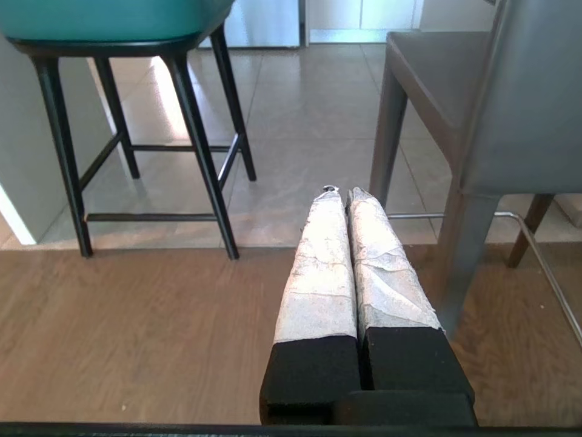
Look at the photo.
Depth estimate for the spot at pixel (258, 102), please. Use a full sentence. The z-distance from the camera to the spot at pixel (258, 102) is 1842 millimeters.
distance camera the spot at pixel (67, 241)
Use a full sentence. In this image, the depth of the spot at pixel (67, 241) is roughly 1136 millimeters.
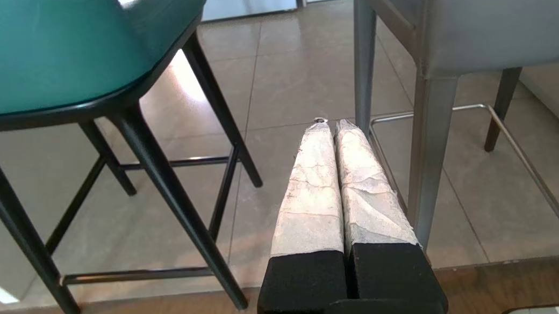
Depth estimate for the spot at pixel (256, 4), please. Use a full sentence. The z-distance from the camera to the spot at pixel (256, 4) is 2060 millimeters.
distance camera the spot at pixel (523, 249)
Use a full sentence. In this image, the depth of the spot at pixel (523, 249) is roughly 766 millimeters.
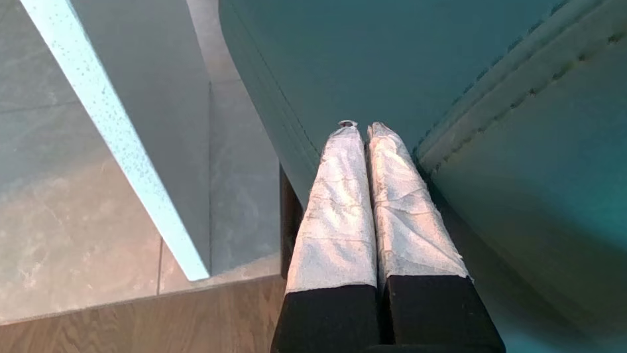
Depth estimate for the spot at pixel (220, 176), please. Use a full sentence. The z-distance from the camera to the spot at pixel (220, 176) is 1015 millimeters.
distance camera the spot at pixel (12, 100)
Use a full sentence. In this image, the depth of the spot at pixel (12, 100) is roughly 1220 millimeters.
